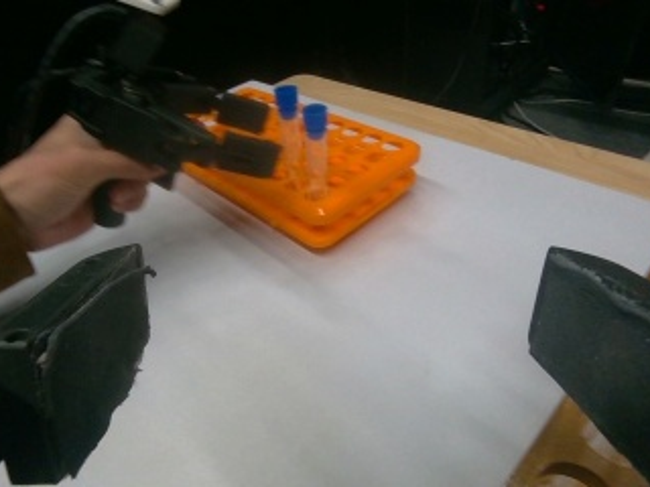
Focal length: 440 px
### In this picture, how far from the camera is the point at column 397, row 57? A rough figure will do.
around 157cm

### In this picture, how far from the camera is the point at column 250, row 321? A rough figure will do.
around 30cm

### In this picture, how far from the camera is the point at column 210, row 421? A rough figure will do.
around 25cm

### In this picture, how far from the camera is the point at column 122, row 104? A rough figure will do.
around 24cm

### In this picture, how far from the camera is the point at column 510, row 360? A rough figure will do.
around 27cm

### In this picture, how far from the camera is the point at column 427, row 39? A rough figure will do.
around 151cm

